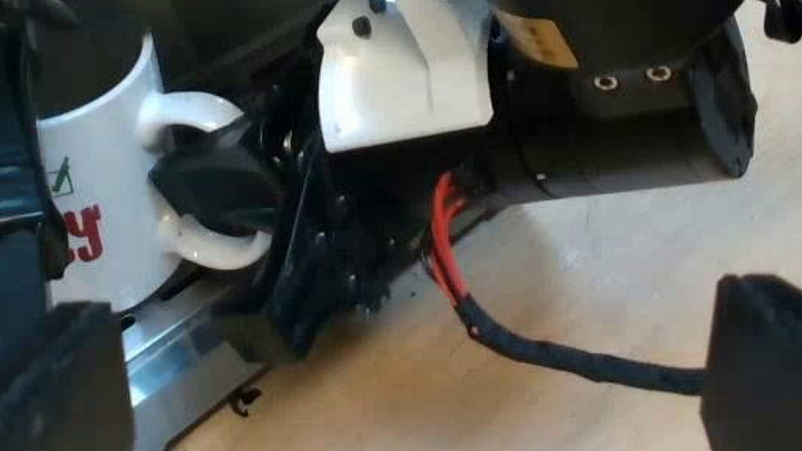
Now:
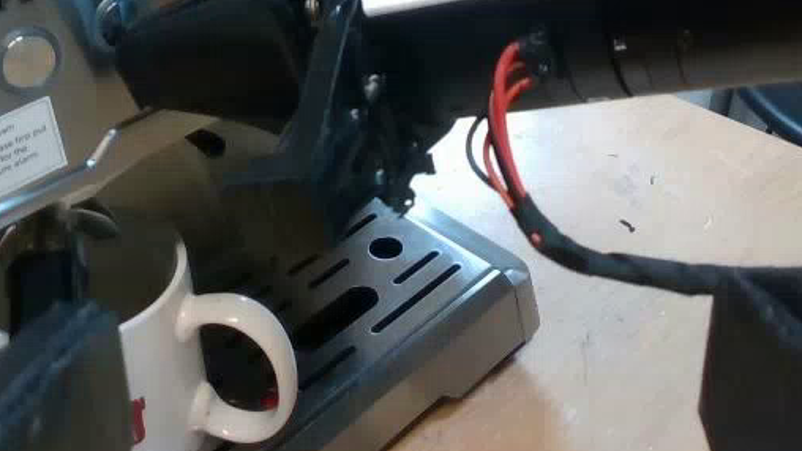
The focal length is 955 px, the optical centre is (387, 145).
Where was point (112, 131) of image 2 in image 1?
out of view
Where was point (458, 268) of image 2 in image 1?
hidden
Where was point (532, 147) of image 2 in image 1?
out of view
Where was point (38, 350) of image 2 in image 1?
on the gripper
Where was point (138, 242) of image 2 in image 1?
[102, 37]
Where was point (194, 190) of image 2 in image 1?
out of view
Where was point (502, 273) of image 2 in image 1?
hidden
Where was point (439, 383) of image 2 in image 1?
hidden
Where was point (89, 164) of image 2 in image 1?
out of view
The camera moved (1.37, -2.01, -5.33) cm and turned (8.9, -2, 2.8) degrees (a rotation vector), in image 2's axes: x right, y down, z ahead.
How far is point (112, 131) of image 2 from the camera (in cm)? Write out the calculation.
Same point in image 1: out of view, so can't triangulate
Depth ≈ 29.2 cm
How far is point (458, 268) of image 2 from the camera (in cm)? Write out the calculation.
Same point in image 1: hidden, so can't triangulate
Depth ≈ 50.7 cm
